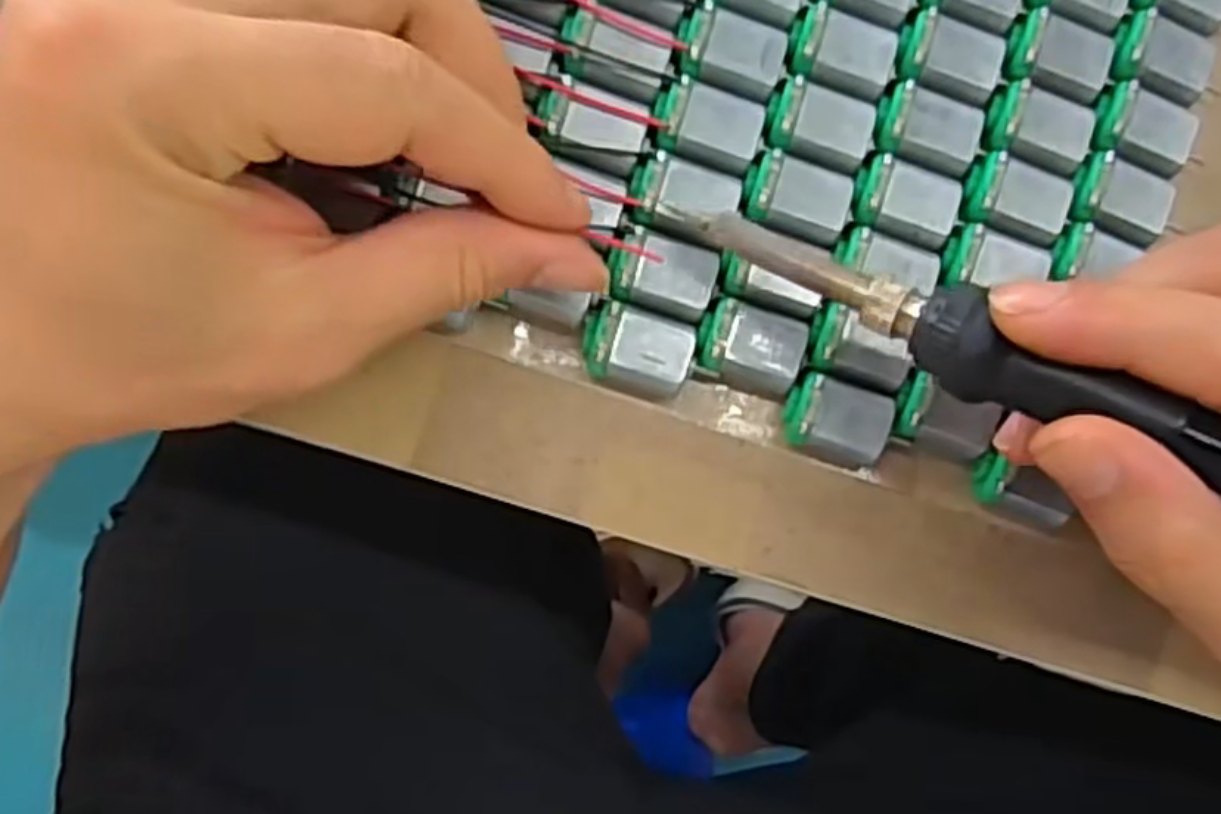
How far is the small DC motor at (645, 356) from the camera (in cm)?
25.7
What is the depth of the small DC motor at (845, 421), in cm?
26.3
